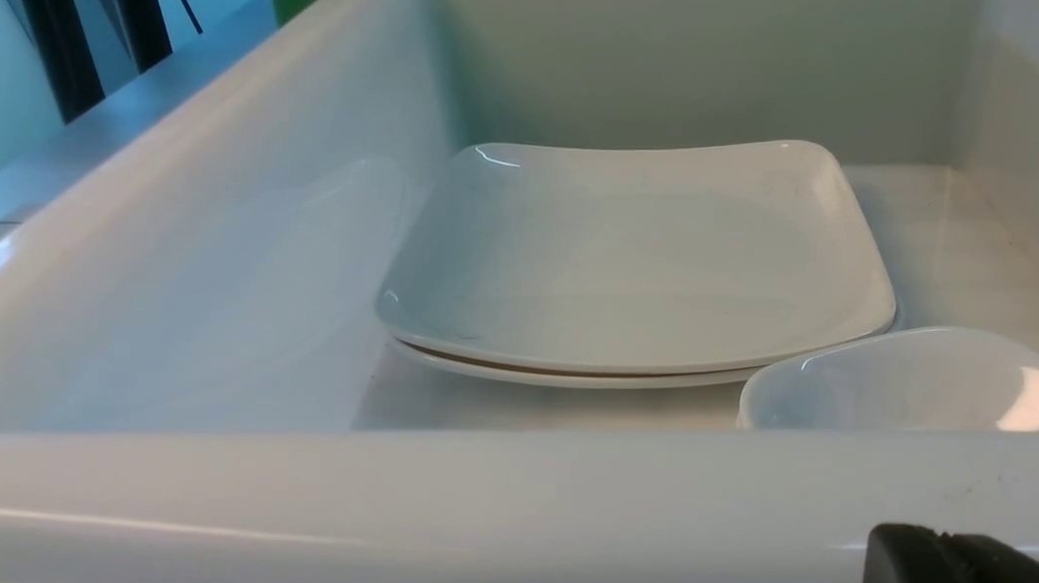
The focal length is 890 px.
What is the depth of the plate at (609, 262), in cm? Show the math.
Actual size: about 24.1 cm
Edges: (393, 261), (880, 256)
Size in pixels = sqrt((880 - 393)^2 + (261 - 256)^2) = 487 px
Depth = focal length * actual size / size in pixels = 890 * 24.1 / 487 = 44.0 cm
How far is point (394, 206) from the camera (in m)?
0.46
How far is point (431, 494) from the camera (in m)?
0.13
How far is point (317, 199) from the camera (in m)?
0.36
